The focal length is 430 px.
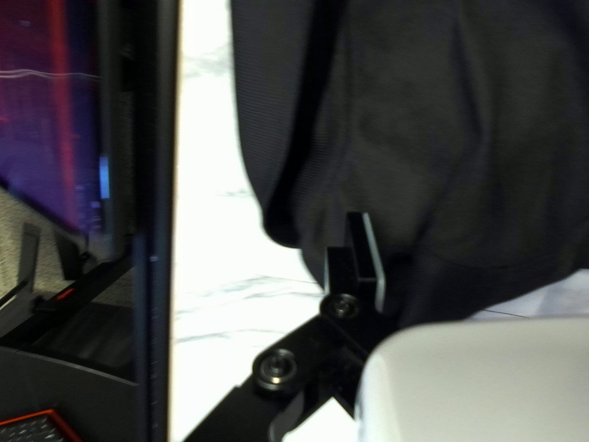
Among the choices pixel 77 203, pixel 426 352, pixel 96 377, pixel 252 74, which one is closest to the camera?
pixel 426 352

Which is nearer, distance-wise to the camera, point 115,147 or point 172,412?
point 115,147

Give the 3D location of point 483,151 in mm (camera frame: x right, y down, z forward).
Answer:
(76, -28, 171)

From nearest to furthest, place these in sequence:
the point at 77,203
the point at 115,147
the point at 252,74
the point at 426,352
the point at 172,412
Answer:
the point at 426,352
the point at 252,74
the point at 115,147
the point at 77,203
the point at 172,412

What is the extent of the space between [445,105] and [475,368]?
12.9 centimetres

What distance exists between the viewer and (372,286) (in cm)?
10.7

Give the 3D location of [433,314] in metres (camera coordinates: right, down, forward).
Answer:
(0.062, 0.041, 0.189)

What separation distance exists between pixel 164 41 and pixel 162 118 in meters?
0.033

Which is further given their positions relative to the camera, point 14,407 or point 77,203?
point 14,407

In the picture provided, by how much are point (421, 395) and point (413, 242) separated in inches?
4.91

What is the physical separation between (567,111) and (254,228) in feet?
0.485

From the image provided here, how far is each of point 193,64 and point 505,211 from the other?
0.148 m

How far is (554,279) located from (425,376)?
0.154 meters

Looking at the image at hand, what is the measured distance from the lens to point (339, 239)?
0.189m

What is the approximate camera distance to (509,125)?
0.167m

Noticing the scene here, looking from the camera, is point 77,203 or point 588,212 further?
point 77,203

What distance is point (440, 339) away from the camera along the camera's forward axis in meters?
0.073

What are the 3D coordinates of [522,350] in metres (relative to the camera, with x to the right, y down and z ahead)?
(0.038, 0.021, 0.070)

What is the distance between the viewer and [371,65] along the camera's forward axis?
17.4 centimetres

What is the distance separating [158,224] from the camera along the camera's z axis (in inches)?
8.87

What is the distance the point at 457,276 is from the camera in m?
0.186

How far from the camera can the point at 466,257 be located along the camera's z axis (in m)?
0.184

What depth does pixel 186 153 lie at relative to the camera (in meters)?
0.207
